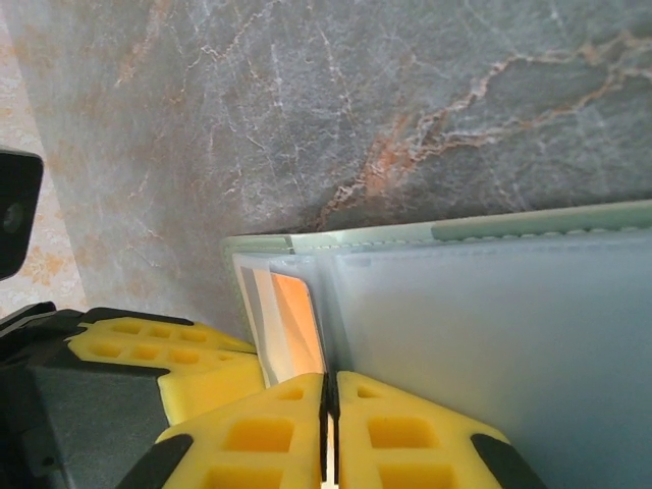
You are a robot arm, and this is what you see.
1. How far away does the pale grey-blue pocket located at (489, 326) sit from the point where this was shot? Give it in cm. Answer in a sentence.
Its depth is about 6.8 cm.
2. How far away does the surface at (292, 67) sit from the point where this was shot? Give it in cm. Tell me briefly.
9.8 cm.
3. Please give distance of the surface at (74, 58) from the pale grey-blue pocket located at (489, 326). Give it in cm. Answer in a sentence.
The distance is about 29.7 cm.
